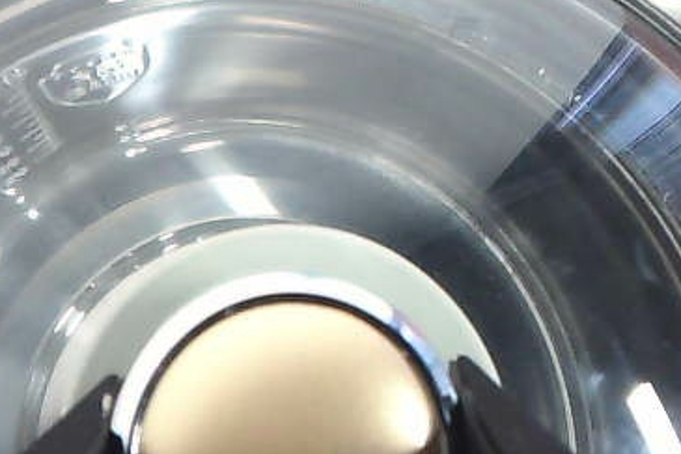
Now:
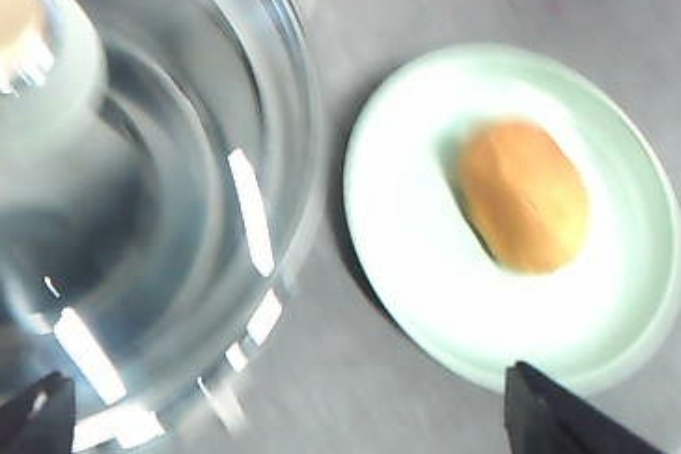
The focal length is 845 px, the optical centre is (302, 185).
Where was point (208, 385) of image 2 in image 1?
out of view
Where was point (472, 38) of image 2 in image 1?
out of view
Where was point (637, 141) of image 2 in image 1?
out of view
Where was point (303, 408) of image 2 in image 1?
out of view
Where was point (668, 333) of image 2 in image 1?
out of view
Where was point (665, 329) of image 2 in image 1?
out of view
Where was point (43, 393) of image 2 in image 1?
on the gripper
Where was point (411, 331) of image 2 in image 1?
out of view
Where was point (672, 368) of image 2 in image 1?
out of view
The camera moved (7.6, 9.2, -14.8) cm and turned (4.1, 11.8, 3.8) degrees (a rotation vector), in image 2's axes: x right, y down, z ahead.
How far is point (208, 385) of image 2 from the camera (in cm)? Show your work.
Same point in image 1: out of view, so can't triangulate
Estimated depth ≈ 30.9 cm
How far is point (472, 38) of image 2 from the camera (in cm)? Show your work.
Same point in image 1: out of view, so can't triangulate
Estimated depth ≈ 54.3 cm
